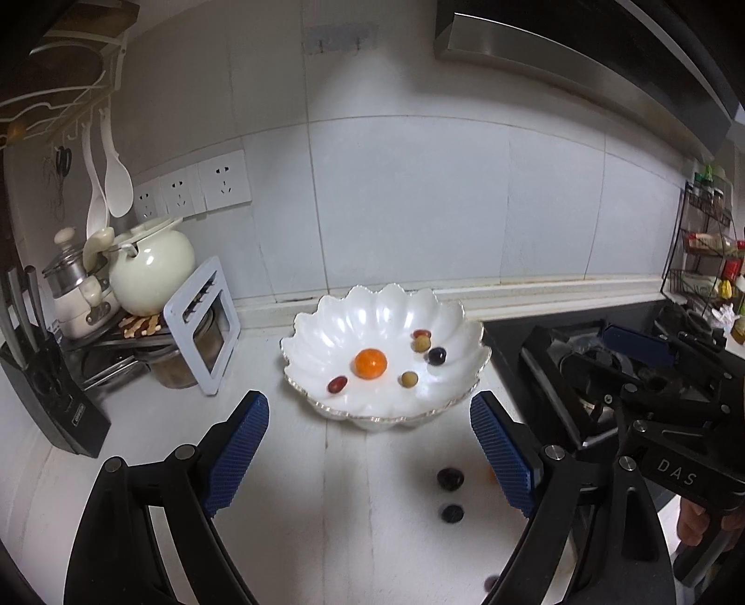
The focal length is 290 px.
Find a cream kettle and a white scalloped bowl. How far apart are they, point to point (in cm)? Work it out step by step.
Cream kettle: pixel (151, 265), depth ≈ 31.4 cm
White scalloped bowl: pixel (358, 306), depth ≈ 49.2 cm
Gap across the image ≈ 29.4 cm
Depth gap = 49.2 - 31.4 = 17.8 cm
Total distance = √(gap across the image² + depth gap²) = √(29.4² + 17.8²) = 34.4 cm
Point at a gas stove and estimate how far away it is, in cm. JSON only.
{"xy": [549, 386], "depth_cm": 34.3}
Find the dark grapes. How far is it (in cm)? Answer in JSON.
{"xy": [450, 478], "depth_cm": 25.6}
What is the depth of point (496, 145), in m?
0.386
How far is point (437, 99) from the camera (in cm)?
34.3
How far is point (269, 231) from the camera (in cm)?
45.1
